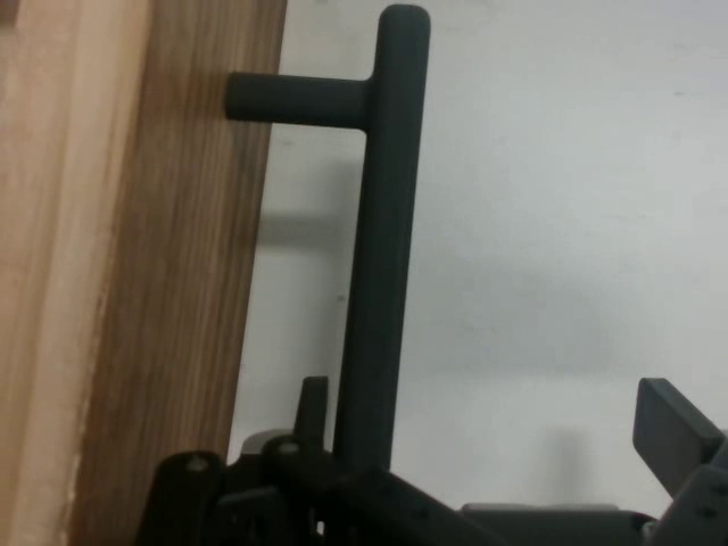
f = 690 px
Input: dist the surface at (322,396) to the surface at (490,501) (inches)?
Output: 4.1 in
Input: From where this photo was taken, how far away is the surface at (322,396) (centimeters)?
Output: 16.2 cm
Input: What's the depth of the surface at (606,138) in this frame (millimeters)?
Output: 258 mm
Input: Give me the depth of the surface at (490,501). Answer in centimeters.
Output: 23.7 cm
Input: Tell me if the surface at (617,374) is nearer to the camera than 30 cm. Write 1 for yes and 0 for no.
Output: 1
